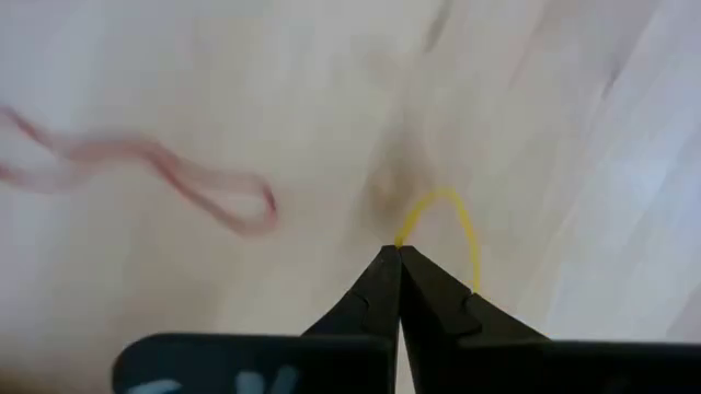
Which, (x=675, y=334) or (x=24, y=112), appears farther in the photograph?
(x=675, y=334)

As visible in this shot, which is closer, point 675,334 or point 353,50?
point 353,50

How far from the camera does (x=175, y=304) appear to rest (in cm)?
18.3

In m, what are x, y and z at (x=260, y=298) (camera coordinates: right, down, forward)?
(-0.048, 0.050, 0.183)

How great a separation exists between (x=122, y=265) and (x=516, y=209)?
0.663 ft

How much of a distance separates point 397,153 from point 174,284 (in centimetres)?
13.1

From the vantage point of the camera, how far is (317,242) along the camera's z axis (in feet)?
0.587

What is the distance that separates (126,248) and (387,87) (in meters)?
0.152

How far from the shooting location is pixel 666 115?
172 millimetres

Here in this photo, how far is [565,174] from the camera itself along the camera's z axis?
176 mm

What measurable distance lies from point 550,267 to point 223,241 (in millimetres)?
169

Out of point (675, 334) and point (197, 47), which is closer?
point (197, 47)

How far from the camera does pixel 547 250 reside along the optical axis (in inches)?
7.17

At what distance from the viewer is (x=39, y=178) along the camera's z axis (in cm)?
17.1

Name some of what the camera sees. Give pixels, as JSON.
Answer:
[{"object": "red band", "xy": [164, 174]}, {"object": "yellow rubber band", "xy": [440, 219]}]

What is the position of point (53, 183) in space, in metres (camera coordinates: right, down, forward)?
(-0.147, -0.009, 0.172)

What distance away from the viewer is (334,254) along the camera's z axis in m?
0.180

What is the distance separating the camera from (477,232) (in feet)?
0.590
